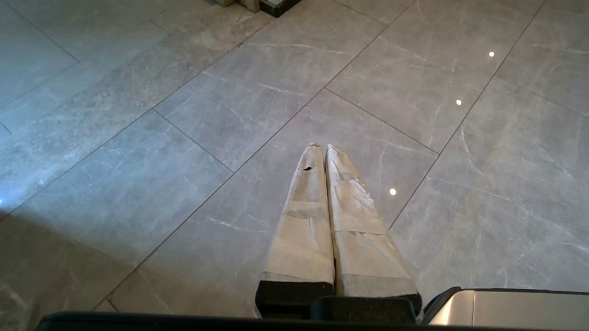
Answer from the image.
- Which is nearer in depth, the spot at pixel column 123, row 179 or the spot at pixel column 393, row 88?
- the spot at pixel column 123, row 179
- Along the viewing direction, how far away is the spot at pixel column 550, row 253 (metres)?
- Depth: 0.708 m.
- What depth does the camera see the spot at pixel column 129, row 282 at (metres)?
- Its depth is about 0.683 m.
- So which is further, the spot at pixel column 522, row 237 or the spot at pixel column 14, row 74?
- Looks like the spot at pixel column 14, row 74.
- What distance is there between the spot at pixel column 258, row 251 and the spot at pixel column 129, row 282 (metres)?
- 0.303 m or so.
- I'd like the distance from the camera to the spot at pixel column 258, row 251. Report lengths in metres.
- I'd estimate 0.717 m.
